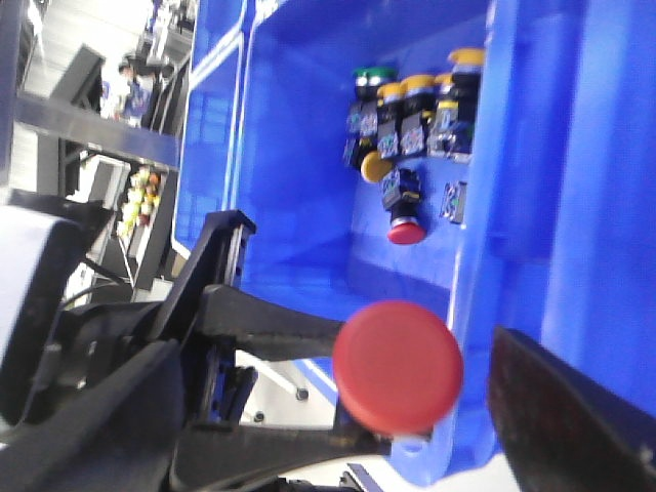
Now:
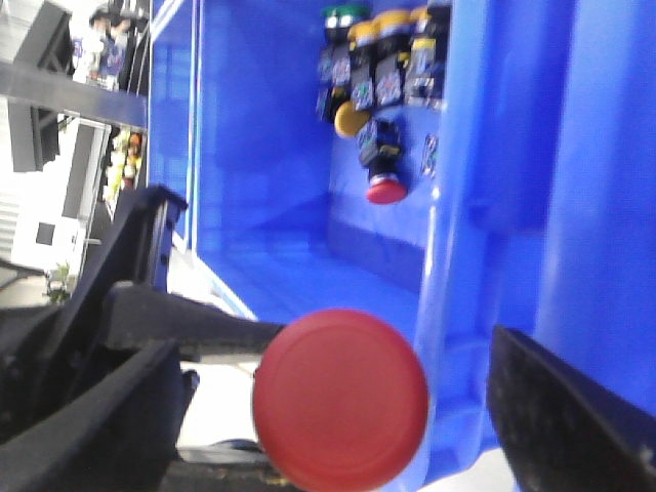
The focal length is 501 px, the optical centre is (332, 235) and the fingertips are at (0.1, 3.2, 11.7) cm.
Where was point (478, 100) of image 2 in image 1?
[500, 151]
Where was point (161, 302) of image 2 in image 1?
[245, 301]
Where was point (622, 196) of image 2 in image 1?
[611, 220]
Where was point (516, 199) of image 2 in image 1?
[529, 229]
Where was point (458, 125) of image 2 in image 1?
[484, 169]
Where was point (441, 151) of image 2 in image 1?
[469, 190]
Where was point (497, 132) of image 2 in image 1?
[515, 179]
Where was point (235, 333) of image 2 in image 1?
[304, 327]
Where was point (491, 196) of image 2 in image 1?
[509, 230]
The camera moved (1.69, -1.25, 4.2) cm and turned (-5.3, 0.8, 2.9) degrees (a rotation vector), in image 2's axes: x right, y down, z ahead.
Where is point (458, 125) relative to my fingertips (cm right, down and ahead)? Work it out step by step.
In image 1: (484, 169)
Lens distortion: small
Without the rotation = (484, 169) rotated by (5.3, -0.8, -2.9) degrees = (474, 114)
Shift in x = 474 − 458 = 16 px
Pixels from centre = 474 − 332 = 142 px
Depth = (focal length × move right − pixels from centre × move ahead) ÷ shift = (501 × 1.69 − 142 × 4.2) ÷ 16 = (846.69 − 596.4) ÷ 16 = 250.29 ÷ 16 = 15.6 cm
Right of the camera = (x − centre x) × depth ÷ focal length = (458 − 332) × 15.6 ÷ 501 = 3.9 cm
Down from the camera = (y − centre y) × depth ÷ focal length = (125 − 235) × 15.6 ÷ 501 = -3.4 cm
Offset = (right, down, depth) − fingertips = (3.9, -3.4, 15.6) − (0.1, 3.2, 11.7) = (3.8, -6.6, 3.9) cm
Would the fingertips close on that exact spot? no
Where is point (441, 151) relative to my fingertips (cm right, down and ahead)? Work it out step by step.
In image 1: (469, 190)
Lens distortion: small
Without the rotation = (469, 190) rotated by (5.3, -0.8, -2.9) degrees = (460, 136)
Shift in x = 460 − 441 = 19 px
Pixels from centre = 460 − 332 = 128 px
Depth = (focal length × move right − pixels from centre × move ahead) ÷ shift = (501 × 1.69 − 128 × 4.2) ÷ 19 = (846.69 − 537.6) ÷ 19 = 309.09 ÷ 19 = 16.3 cm
Right of the camera = (x − centre x) × depth ÷ focal length = (441 − 332) × 16.3 ÷ 501 = 3.5 cm
Down from the camera = (y − centre y) × depth ÷ focal length = (151 − 235) × 16.3 ÷ 501 = -2.7 cm
Offset = (right, down, depth) − fingertips = (3.5, -2.7, 16.3) − (0.1, 3.2, 11.7) = (3.4, -5.9, 4.6) cm
Would the fingertips close on that exact spot? no
